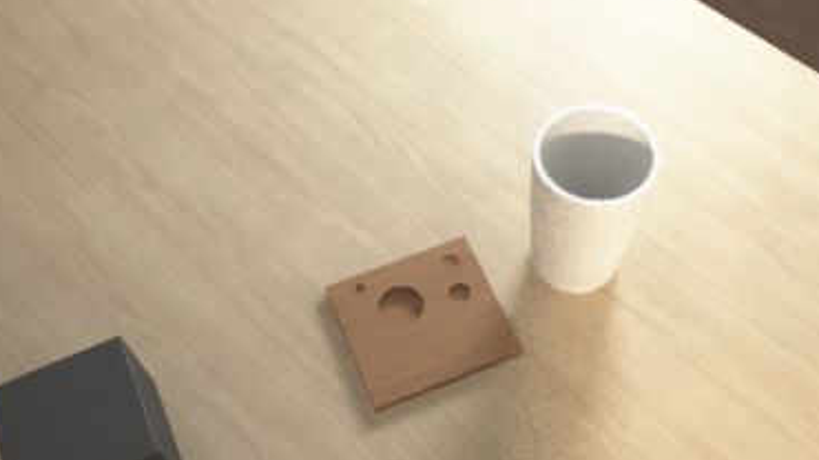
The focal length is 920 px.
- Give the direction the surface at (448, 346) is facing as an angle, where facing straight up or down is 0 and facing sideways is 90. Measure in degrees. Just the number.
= 0
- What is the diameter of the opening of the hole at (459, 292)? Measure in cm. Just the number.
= 1.9
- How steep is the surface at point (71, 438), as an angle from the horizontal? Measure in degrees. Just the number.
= 0
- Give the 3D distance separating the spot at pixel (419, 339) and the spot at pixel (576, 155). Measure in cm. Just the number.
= 19.8
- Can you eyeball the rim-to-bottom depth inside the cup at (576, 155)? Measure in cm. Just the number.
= 14.8
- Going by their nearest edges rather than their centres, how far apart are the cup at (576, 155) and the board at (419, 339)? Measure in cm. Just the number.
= 4.5
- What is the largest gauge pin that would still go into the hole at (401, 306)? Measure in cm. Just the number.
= 3.9
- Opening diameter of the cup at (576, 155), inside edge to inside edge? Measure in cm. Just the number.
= 8.4
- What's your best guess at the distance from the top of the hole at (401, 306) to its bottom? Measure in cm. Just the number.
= 1.0
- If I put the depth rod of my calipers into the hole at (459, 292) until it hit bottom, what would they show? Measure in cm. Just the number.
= 0.7
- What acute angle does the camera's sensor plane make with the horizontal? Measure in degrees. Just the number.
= 32
